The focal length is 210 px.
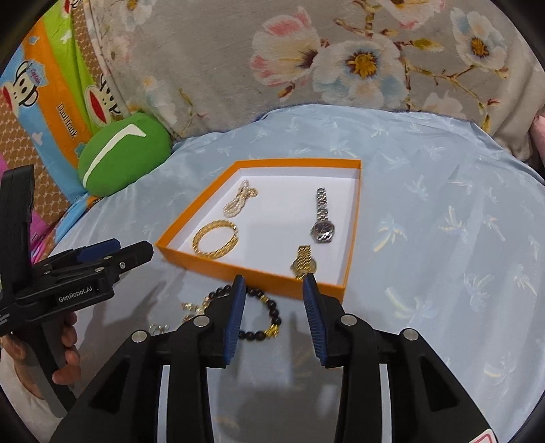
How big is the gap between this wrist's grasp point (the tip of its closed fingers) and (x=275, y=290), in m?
0.047

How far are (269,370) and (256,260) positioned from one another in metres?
0.112

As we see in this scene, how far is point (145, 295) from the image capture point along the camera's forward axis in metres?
0.202

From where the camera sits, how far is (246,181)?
1.087 ft

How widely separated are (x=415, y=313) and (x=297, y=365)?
102 millimetres

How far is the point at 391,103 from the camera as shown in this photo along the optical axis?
373mm

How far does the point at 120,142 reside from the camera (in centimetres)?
49.8

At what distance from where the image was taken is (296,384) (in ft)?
0.386

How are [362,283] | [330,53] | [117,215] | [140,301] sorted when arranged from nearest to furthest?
[362,283], [140,301], [330,53], [117,215]

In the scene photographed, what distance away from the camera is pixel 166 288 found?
0.206m

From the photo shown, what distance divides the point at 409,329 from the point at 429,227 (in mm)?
179

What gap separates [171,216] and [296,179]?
0.211 metres

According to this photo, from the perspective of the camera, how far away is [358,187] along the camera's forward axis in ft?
0.827

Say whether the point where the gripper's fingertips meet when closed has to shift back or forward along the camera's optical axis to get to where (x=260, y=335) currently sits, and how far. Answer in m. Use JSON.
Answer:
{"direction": "forward", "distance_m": 0.022}

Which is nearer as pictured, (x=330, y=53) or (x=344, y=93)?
(x=330, y=53)

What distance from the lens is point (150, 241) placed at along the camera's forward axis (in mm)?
280

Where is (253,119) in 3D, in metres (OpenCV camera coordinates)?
(-0.057, -0.303, 0.528)

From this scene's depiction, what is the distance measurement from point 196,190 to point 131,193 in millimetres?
246

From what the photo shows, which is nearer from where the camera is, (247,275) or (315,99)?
(247,275)

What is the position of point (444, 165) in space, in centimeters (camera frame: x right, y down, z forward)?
(27.4, -10.3, 24.5)

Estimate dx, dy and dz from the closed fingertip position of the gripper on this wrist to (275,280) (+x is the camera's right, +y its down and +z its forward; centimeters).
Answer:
(0.0, 0.4, 3.3)

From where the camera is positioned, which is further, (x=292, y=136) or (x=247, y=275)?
(x=292, y=136)

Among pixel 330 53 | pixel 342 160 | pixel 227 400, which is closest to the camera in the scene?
pixel 227 400

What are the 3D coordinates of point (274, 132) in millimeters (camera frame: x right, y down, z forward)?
(1, -218, 441)

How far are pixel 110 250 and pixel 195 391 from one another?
0.712 feet

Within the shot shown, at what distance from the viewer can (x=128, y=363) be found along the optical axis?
0.165ft

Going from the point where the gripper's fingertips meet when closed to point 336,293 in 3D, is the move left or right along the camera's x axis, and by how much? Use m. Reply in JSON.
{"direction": "right", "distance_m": 0.044}
